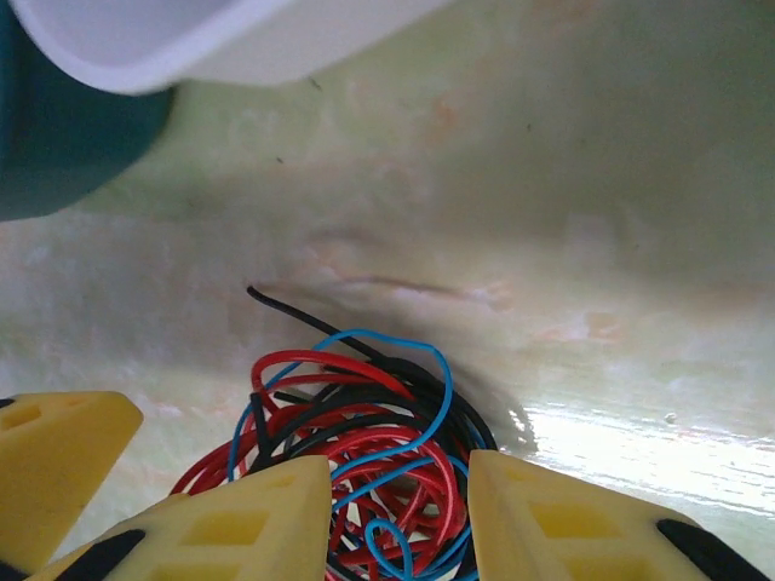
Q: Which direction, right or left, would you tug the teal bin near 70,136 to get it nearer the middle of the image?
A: Right.
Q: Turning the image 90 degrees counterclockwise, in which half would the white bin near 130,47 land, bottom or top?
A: Bottom.
